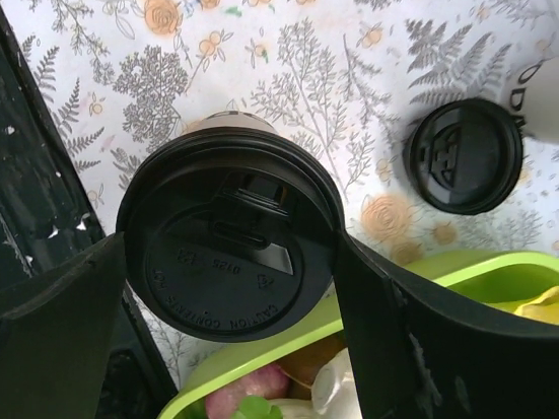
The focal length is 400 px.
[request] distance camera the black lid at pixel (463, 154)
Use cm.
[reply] 32.1 cm
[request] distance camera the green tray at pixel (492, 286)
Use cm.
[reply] 33.0 cm
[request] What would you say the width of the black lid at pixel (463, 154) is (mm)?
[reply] 95 mm
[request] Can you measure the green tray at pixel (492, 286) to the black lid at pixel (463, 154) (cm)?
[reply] 11.4 cm
